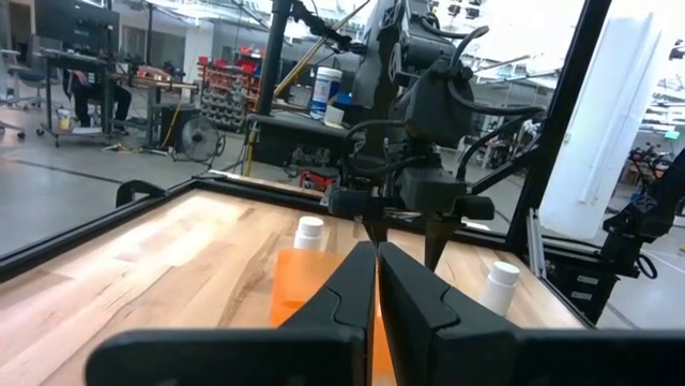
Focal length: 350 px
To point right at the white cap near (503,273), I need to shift 192 mm right and 190 mm down.
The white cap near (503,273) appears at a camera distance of 444 mm.
